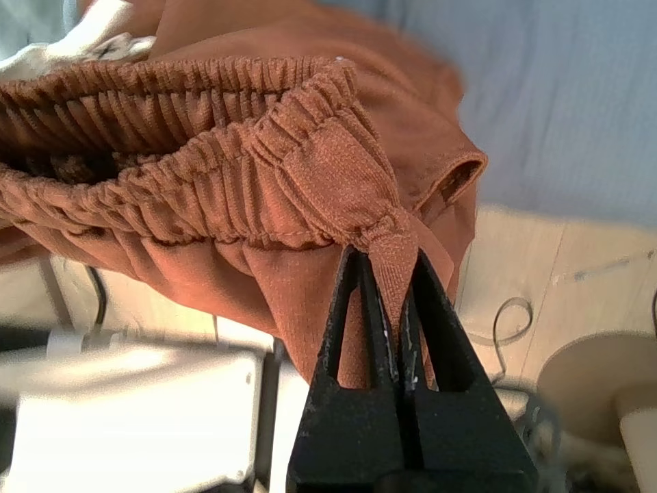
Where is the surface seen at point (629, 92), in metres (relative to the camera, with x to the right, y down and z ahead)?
(0.247, -0.127, 0.348)

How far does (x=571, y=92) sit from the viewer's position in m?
0.36

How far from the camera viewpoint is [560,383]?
1109mm

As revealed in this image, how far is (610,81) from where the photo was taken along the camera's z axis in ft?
1.14

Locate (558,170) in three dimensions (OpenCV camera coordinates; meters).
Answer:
(0.211, -0.069, 0.392)

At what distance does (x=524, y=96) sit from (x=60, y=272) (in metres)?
1.61

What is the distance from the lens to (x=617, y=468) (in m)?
1.15

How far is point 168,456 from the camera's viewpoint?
421mm

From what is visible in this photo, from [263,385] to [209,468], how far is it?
96 mm

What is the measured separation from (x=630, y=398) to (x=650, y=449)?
13.9cm

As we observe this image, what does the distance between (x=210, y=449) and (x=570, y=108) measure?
0.47 metres

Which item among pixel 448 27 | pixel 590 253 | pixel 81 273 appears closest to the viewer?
pixel 448 27

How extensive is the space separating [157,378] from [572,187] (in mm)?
422

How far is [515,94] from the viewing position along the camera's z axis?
37.4 cm

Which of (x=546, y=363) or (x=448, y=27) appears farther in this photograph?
(x=546, y=363)

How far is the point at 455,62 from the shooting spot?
0.38 meters

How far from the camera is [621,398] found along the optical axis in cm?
105.8

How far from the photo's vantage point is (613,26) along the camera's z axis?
0.33 metres

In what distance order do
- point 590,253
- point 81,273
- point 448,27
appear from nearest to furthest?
point 448,27 → point 590,253 → point 81,273

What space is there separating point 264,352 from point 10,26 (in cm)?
42.6

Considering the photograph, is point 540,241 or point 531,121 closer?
point 531,121

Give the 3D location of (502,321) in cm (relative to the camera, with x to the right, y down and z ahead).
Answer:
(44.0, 18.9, 108.9)

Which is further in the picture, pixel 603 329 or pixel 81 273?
pixel 81 273
